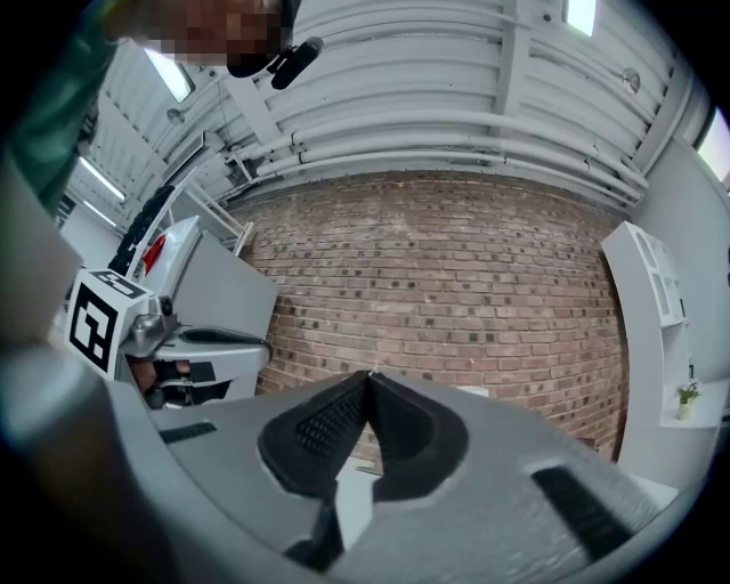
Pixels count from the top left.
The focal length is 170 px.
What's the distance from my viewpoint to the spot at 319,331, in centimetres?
82.0cm.
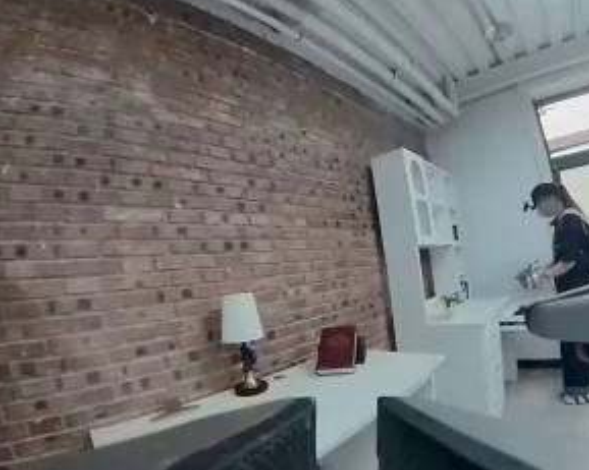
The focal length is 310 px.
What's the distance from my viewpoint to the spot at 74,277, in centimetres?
89.5cm.
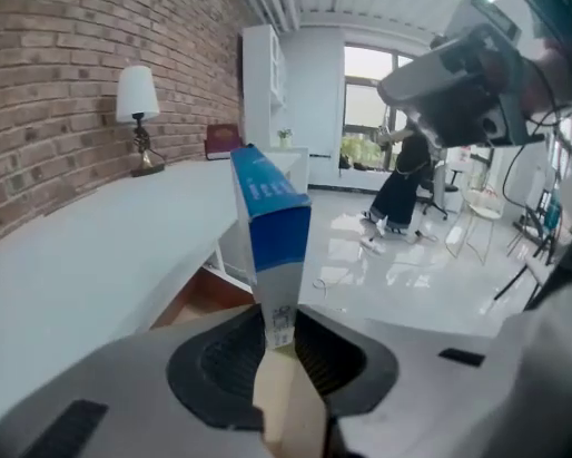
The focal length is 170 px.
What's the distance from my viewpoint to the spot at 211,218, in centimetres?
20.1cm.
